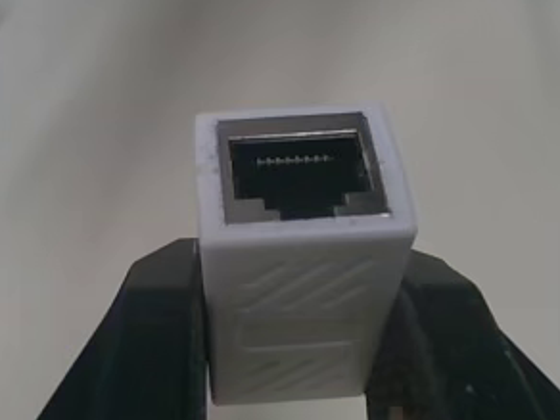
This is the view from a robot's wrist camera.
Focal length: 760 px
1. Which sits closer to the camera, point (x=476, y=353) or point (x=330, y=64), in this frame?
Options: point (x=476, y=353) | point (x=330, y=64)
point (x=476, y=353)
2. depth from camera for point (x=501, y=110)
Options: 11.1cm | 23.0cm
23.0cm
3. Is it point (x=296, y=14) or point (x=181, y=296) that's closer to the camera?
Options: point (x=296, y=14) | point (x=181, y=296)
point (x=181, y=296)
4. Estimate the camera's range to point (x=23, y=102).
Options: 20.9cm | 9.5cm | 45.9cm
20.9cm
